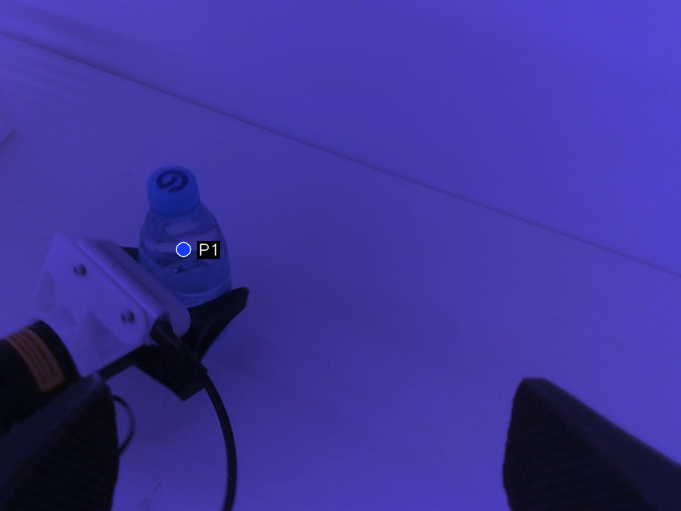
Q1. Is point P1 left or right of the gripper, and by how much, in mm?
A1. Left by 69 mm

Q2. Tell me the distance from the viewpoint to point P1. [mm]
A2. About 421 mm

